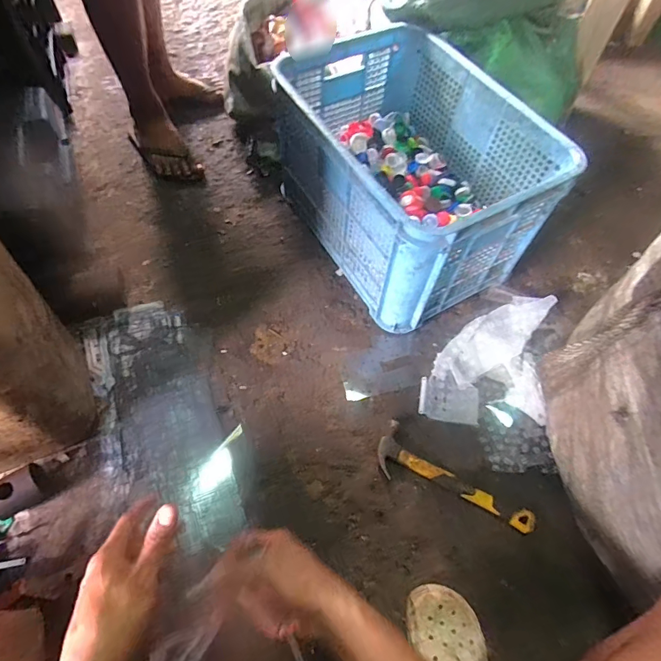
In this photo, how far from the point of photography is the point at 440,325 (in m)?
0.892

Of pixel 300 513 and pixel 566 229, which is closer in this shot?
pixel 300 513

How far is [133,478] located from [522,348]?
2.467 ft

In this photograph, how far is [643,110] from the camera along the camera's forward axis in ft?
3.714

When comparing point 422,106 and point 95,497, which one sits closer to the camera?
point 95,497

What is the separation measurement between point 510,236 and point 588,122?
0.621 metres

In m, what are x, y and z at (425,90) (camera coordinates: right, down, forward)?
(0.201, -0.504, 0.897)

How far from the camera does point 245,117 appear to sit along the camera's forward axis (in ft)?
3.236

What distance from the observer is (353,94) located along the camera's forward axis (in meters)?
0.926

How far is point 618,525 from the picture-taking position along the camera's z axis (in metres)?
0.551

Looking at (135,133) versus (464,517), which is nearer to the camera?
(464,517)

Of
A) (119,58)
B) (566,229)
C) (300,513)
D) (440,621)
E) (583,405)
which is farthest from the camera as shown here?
(566,229)

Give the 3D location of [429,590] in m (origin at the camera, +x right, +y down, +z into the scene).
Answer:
(0.145, 0.380, 0.624)

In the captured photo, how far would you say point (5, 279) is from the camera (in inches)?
20.35

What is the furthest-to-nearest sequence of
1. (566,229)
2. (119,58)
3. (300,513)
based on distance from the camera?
(566,229), (119,58), (300,513)

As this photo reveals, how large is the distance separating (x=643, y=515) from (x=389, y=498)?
1.178 ft

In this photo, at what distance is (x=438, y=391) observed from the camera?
814 millimetres

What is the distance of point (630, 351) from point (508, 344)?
0.942 feet

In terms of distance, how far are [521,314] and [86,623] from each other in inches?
33.40

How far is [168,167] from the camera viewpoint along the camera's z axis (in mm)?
1004

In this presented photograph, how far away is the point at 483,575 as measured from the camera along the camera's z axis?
2.282 ft

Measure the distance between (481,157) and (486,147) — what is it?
0.94 inches

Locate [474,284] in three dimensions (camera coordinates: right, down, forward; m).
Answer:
(0.298, -0.095, 0.882)
